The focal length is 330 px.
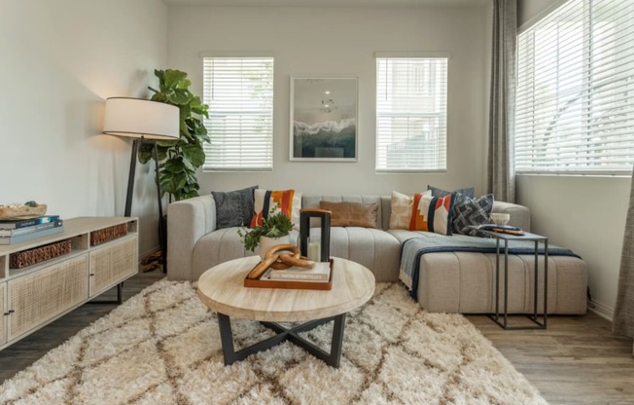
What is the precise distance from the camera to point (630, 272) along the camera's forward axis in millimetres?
1831

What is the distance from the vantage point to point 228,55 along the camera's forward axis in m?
3.78

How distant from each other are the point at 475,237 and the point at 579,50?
1.62 metres

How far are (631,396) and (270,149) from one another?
3418mm

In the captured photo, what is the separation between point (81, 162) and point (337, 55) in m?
2.77

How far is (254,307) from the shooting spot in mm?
1274

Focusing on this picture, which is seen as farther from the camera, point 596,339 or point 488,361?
point 596,339

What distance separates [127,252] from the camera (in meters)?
2.34

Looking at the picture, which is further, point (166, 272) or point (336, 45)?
point (336, 45)

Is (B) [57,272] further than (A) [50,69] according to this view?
No

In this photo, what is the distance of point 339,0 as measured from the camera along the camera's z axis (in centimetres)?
361

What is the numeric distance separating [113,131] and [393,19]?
3.14 meters

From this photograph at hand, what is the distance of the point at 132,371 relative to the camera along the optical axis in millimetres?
1489

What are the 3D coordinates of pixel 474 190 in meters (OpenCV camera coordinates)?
(1.66, -0.13, 3.46)

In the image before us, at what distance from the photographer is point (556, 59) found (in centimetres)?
271

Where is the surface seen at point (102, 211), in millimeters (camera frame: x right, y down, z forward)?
(-1841, 79, 2805)

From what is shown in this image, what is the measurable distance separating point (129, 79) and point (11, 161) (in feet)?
5.09

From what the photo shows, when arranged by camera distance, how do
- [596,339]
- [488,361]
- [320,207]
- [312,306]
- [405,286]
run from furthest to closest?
[320,207] → [405,286] → [596,339] → [488,361] → [312,306]

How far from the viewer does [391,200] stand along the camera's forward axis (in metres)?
3.38

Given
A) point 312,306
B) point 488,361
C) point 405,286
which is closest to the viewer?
point 312,306

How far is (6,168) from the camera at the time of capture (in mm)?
1902

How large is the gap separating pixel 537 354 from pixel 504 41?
9.58ft

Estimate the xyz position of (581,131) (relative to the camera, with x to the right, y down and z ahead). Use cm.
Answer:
(198, -53, 245)
